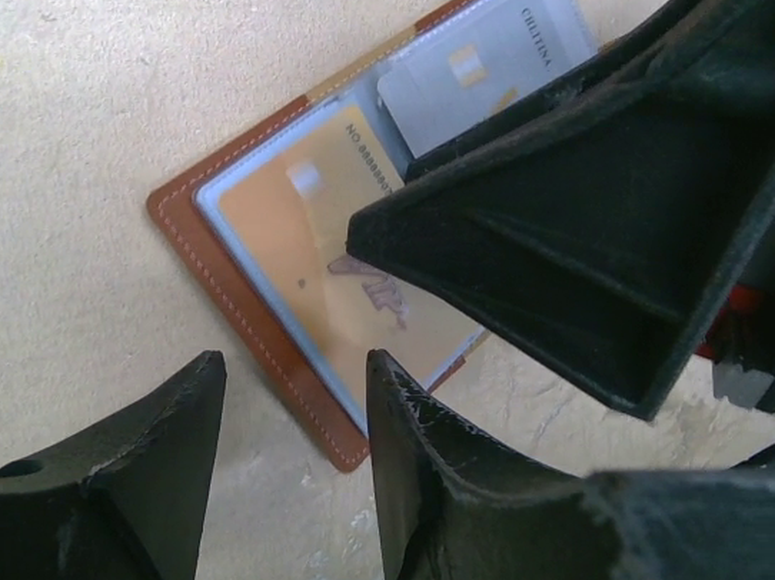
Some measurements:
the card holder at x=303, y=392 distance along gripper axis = 6 mm.
